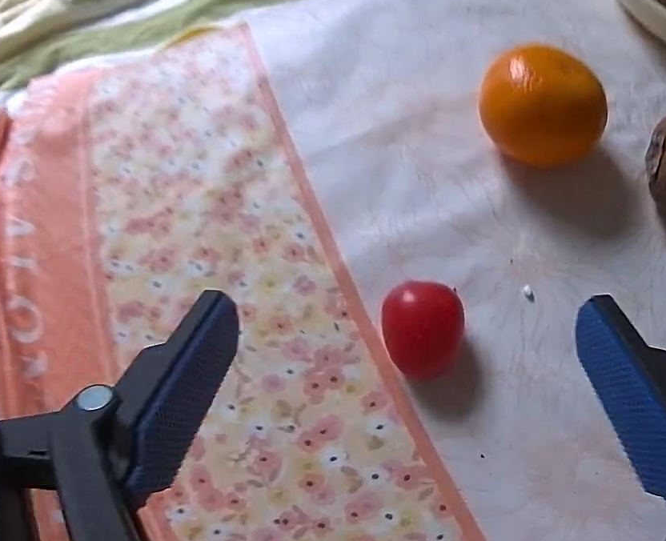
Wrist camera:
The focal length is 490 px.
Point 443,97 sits 228 millimetres from the camera.
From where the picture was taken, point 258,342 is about 194 millimetres away.
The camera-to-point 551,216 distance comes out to 196 millimetres.
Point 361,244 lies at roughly 204 millimetres from the camera.
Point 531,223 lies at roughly 197 millimetres from the camera.
